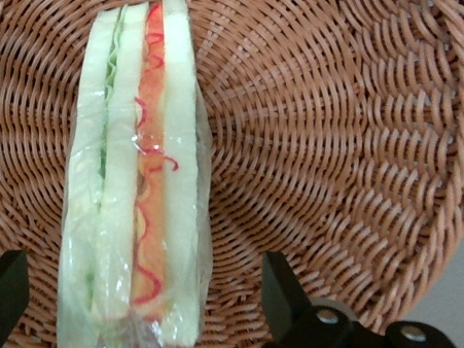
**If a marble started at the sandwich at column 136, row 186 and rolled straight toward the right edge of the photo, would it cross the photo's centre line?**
Yes

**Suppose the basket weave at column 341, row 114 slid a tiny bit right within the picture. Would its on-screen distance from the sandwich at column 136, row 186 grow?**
Yes

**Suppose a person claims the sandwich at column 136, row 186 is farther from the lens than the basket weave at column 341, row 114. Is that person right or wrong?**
Wrong

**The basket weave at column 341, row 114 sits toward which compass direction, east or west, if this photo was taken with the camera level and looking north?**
East

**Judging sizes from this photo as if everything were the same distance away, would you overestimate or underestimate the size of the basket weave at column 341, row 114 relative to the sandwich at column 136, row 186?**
Underestimate

